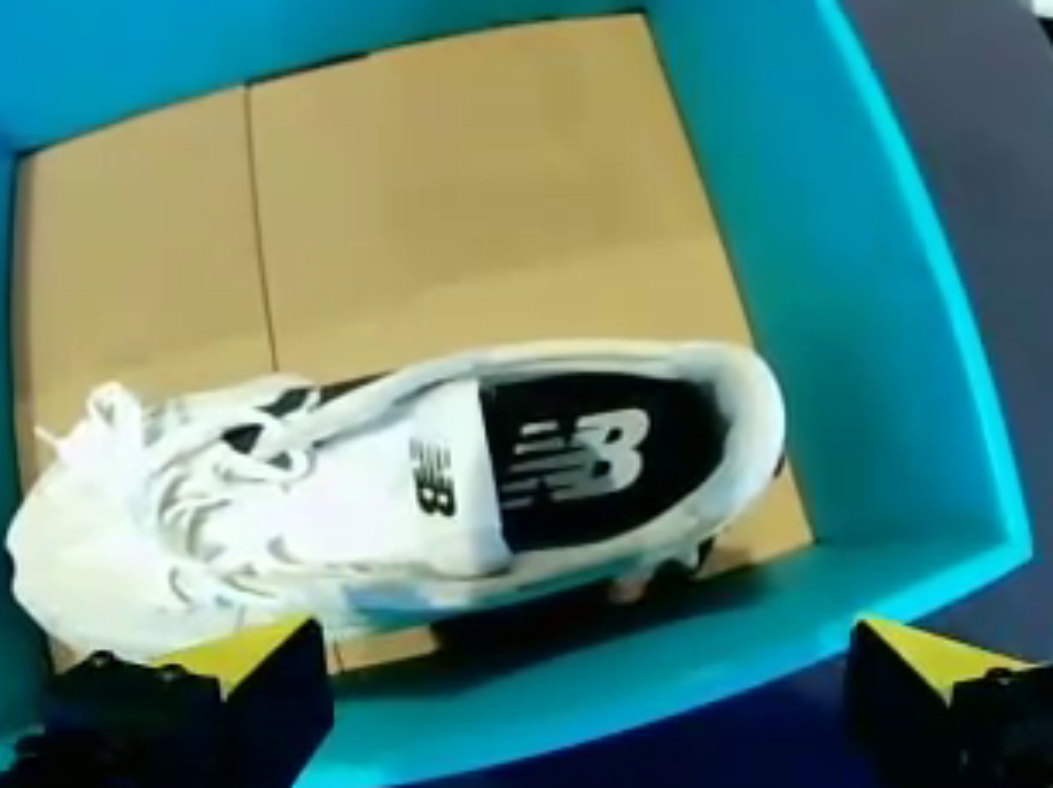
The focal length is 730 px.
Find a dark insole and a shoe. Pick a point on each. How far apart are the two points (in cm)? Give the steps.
Dark insole: pixel (597, 449), depth ≈ 25.8 cm
Shoe: pixel (483, 480), depth ≈ 18.7 cm
Offset across the image ≈ 3.0 cm
Depth offset = 25.8 - 18.7 = 7.1 cm
Distance = √(offset across the image² + depth offset²) = √(3.0² + 7.1²) = 7.7 cm
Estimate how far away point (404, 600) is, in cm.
18.4
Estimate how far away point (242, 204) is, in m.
0.305
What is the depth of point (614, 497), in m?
0.257
